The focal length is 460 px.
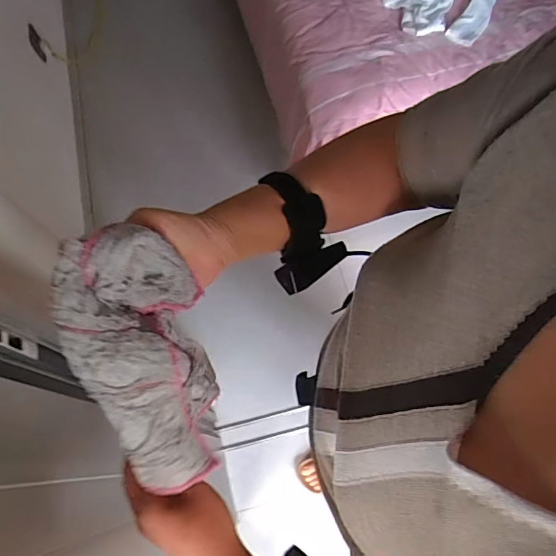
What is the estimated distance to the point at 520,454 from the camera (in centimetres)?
20.4

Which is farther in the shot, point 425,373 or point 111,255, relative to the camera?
point 111,255

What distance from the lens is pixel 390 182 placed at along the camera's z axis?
0.42 meters

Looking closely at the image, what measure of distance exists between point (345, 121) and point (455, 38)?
442 millimetres

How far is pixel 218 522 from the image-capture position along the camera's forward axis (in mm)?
371

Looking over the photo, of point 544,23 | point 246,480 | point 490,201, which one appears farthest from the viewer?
point 544,23

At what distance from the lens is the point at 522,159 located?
24.1cm

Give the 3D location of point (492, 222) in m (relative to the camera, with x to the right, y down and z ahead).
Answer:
(0.120, -0.031, 0.255)

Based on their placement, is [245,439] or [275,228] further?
[245,439]

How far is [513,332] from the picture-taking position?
0.23m

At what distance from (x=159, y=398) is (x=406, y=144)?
29.5 cm

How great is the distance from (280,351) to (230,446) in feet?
1.08

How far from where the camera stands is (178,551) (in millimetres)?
364

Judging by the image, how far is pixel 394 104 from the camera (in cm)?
120.9

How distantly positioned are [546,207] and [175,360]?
0.856 ft

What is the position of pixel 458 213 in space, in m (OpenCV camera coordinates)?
(0.112, -0.040, 0.283)

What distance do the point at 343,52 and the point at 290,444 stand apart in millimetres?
1111

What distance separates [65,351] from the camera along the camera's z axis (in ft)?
1.02

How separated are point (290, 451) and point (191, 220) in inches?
44.88

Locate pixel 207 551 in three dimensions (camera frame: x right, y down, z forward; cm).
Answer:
(-5.6, 21.5, 35.8)

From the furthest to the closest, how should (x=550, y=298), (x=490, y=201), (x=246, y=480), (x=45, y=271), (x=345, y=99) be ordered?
1. (x=246, y=480)
2. (x=345, y=99)
3. (x=45, y=271)
4. (x=490, y=201)
5. (x=550, y=298)

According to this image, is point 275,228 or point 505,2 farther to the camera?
point 505,2

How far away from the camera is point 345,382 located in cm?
34.5
